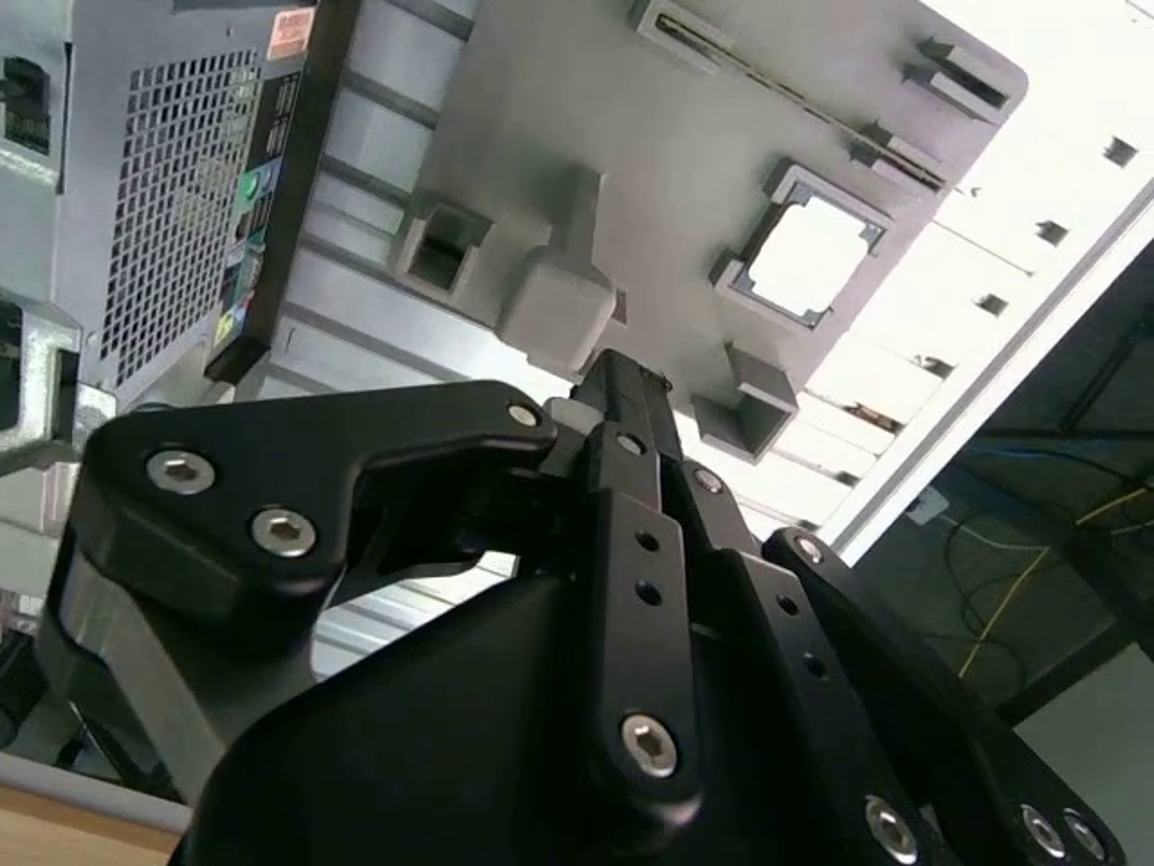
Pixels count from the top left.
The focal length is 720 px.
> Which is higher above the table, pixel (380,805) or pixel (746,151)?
pixel (380,805)
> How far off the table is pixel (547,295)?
14.2 centimetres
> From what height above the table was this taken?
33.4 centimetres
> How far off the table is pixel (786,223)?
1.8 centimetres
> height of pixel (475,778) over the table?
30.0 centimetres
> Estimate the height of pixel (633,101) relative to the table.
0.0 centimetres
